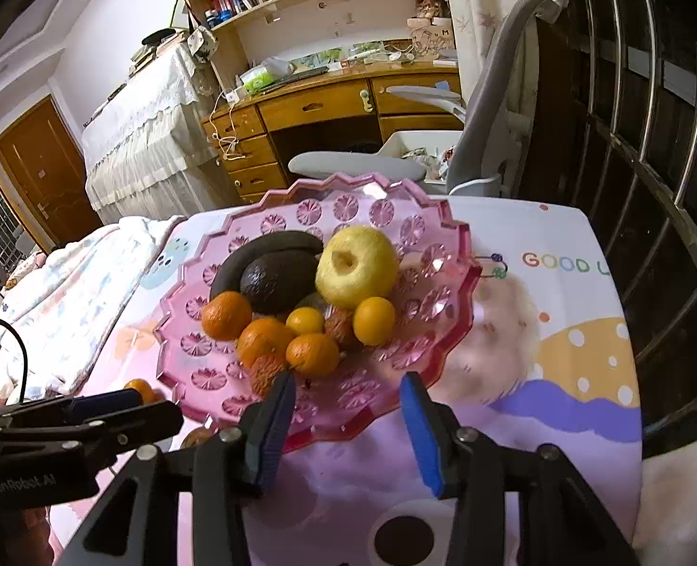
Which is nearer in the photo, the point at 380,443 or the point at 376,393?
the point at 376,393

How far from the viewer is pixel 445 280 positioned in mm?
199

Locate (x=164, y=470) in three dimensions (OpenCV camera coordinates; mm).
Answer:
(-53, 53, 58)

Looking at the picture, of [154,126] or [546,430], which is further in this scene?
[154,126]

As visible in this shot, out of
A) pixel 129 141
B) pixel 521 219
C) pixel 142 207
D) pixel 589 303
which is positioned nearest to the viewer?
pixel 589 303

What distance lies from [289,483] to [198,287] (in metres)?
0.200

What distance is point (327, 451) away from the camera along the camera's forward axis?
186 millimetres

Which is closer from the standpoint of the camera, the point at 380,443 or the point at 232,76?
the point at 380,443

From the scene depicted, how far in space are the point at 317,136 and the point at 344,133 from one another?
0.515 feet

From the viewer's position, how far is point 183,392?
169mm

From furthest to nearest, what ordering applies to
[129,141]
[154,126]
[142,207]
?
[142,207] > [129,141] > [154,126]

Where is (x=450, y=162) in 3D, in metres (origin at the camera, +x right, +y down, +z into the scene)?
(0.167, -0.201, 0.433)

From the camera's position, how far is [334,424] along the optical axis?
135 millimetres

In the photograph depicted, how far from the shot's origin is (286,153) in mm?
1256

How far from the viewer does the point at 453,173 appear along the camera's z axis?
1.461 feet

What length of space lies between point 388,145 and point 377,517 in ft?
2.667

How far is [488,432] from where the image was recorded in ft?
0.546

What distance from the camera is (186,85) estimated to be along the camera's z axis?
104.4 cm

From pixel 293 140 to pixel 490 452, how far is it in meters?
1.456

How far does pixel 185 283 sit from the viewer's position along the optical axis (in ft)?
0.845

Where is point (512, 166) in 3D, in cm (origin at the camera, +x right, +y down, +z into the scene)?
(33.1, -24.4, 49.3)

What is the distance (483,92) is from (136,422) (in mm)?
472

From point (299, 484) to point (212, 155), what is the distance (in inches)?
61.79
